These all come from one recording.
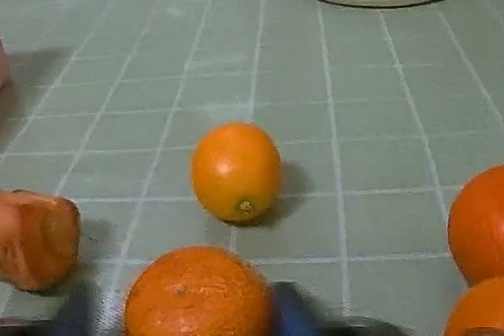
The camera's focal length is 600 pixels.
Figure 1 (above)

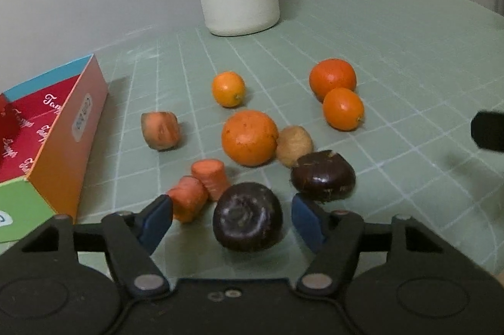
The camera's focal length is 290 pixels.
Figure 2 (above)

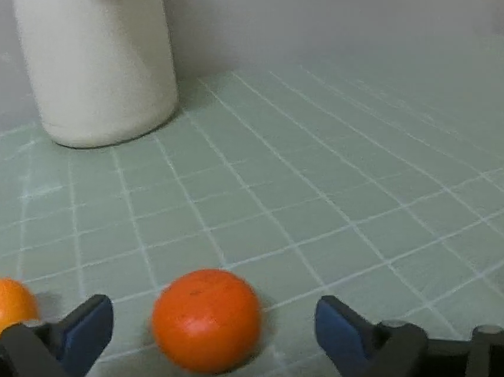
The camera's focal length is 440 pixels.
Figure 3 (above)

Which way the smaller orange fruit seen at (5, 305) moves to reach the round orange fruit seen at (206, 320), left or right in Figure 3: right.
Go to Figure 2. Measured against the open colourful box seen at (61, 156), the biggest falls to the right in the image.
